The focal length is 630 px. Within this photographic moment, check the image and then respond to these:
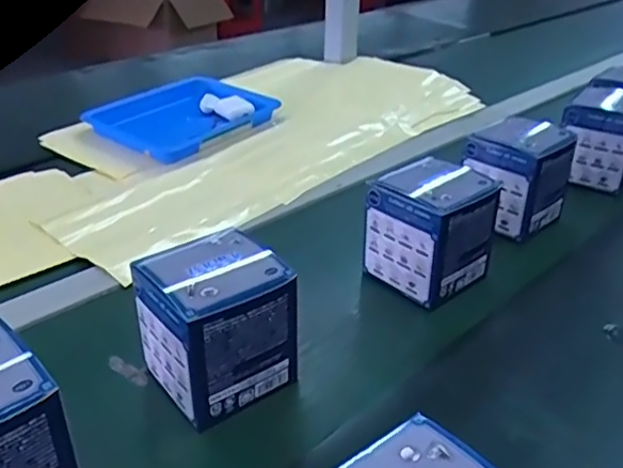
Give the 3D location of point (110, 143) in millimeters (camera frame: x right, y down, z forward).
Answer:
(-247, -111, 777)

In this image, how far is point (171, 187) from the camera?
69.9 cm

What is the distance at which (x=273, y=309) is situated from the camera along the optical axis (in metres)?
0.403

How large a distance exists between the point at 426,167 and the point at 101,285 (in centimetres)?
30.1

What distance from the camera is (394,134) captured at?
0.854m

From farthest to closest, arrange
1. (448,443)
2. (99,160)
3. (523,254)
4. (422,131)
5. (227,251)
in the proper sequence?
(422,131) > (99,160) > (523,254) > (227,251) > (448,443)

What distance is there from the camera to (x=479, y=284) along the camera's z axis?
22.20 inches

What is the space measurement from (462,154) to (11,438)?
0.474 m

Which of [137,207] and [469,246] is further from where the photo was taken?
[137,207]

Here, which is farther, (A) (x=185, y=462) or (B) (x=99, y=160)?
(B) (x=99, y=160)

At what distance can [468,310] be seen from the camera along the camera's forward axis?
0.541 m

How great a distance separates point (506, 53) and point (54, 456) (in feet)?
4.045

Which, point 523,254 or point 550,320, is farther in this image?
point 523,254

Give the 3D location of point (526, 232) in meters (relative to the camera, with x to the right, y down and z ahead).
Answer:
(0.210, -0.002, 0.616)

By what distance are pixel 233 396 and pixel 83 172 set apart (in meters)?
0.426

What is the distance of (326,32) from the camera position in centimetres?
106.2

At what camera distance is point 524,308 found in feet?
1.818

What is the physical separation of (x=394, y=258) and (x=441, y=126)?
398mm

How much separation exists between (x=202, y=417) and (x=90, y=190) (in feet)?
1.263

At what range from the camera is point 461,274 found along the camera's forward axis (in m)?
0.534

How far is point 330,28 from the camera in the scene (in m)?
1.058

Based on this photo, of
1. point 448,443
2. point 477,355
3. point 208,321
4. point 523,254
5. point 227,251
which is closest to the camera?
point 448,443

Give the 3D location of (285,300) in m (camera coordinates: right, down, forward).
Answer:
(-0.017, 0.043, 0.407)
